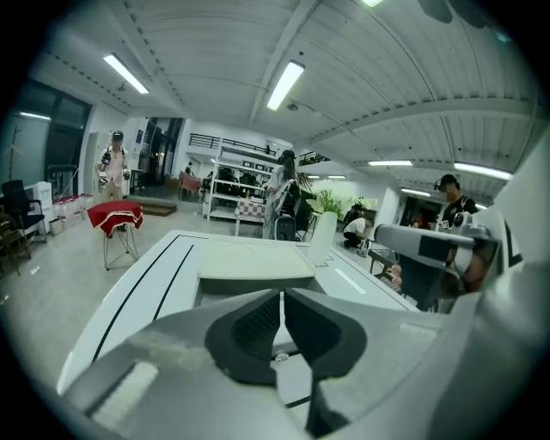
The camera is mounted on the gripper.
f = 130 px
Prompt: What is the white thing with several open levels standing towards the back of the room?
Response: A shelving unit

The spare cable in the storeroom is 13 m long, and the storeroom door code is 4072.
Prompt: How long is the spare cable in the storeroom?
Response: The spare cable is 13 m long.

Prompt: which is nearer, the point at 336,145 or the spot at 253,261
Response: The spot at 253,261

Prompt: Which one is more in the foreground, the point at 331,143 or the point at 214,118?
Response: The point at 214,118

Prompt: ok so the point at 252,201 and the point at 326,302, which one is further away from the camera in this shot
Response: The point at 252,201

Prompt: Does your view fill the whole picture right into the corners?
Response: No, the corners are black because the wide-angle lens gives a rounded view.

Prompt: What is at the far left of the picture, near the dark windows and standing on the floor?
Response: There is a black chair at the far left.

Prompt: Please tell me whether the point at 205,203 or the point at 328,259 is farther from the camera.
Response: The point at 205,203

